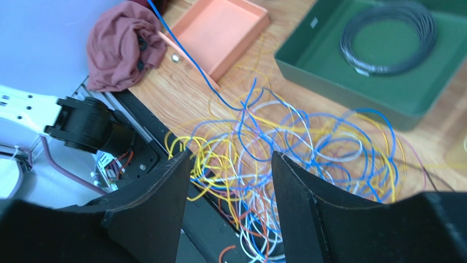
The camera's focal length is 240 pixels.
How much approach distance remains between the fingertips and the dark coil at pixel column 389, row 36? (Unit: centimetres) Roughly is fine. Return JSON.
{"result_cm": 25}
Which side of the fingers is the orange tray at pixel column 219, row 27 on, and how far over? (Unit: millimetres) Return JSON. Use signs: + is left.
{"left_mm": 25}
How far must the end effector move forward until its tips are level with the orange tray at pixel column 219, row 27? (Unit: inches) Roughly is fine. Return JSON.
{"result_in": 16}
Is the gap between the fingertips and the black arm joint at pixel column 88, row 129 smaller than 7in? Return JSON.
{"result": false}
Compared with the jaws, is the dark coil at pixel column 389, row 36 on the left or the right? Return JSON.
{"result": "right"}
